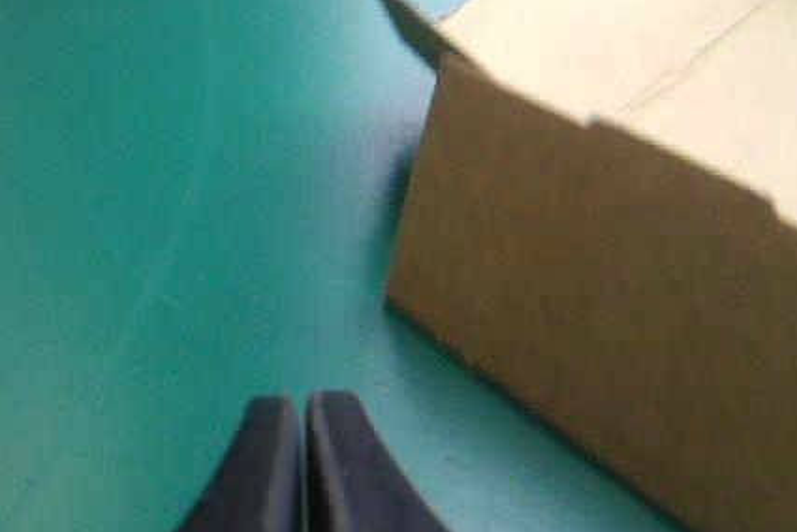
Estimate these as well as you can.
Operator: left/right distance from the fingertips to the box at pixel (x=651, y=222)
[centimeters]
Robot: Right: 8.9 cm.
Operator: Along the gripper's forward direction, how far do the fingertips have left to the box at pixel (x=651, y=222) (centimeters)?
Robot: 11.5 cm.
